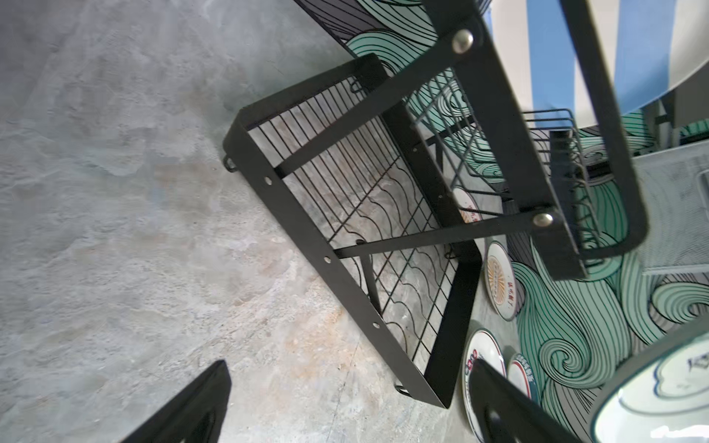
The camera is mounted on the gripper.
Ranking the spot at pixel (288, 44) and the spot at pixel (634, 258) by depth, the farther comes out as the spot at pixel (634, 258).
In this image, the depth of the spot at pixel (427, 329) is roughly 44 cm.
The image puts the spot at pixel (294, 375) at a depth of 27 cm.
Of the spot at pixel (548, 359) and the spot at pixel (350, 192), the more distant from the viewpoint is the spot at pixel (548, 359).
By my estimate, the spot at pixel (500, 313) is 65 cm from the camera.
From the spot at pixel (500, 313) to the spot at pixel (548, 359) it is 24 cm.
